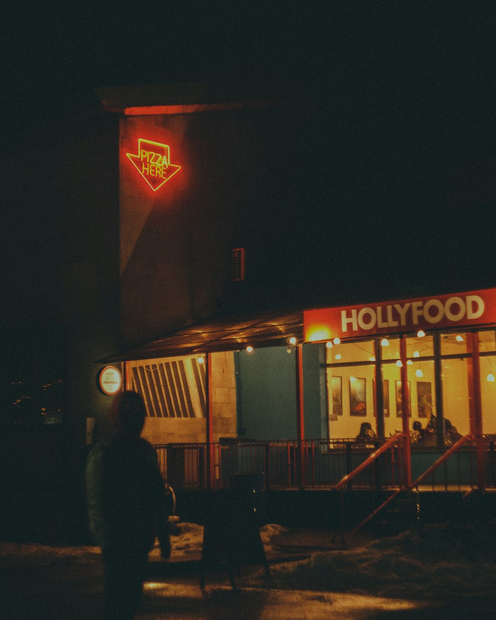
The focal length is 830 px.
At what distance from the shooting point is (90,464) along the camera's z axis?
19.2ft

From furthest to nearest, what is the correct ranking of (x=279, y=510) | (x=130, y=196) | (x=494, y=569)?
(x=130, y=196), (x=279, y=510), (x=494, y=569)

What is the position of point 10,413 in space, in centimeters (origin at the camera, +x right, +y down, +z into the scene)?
(-626, 272, 2192)

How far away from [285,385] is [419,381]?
13.5 ft

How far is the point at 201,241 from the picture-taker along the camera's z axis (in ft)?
73.4

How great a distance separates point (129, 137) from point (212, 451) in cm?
812

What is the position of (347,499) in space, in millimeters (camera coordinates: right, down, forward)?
(1873, 3573, 15688)

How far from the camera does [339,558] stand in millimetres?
10766

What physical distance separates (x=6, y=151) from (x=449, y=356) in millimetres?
12946

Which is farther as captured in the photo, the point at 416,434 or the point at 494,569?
the point at 416,434

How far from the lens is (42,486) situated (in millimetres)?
20250

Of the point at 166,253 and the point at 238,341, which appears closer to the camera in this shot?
the point at 238,341

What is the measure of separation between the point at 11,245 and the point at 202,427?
6997 millimetres

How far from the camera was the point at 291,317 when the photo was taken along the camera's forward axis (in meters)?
18.2

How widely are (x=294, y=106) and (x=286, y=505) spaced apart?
1137 centimetres

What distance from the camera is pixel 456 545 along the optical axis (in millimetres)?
11367

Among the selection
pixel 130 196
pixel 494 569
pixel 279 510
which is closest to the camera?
pixel 494 569

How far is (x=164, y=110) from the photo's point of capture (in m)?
21.4

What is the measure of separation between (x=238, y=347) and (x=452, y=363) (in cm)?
530

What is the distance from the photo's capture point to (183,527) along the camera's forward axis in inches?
634

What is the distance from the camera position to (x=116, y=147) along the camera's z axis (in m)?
20.6

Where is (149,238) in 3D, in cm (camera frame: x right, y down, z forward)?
(-249, -180, 2103)

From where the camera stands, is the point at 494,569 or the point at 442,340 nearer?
the point at 494,569
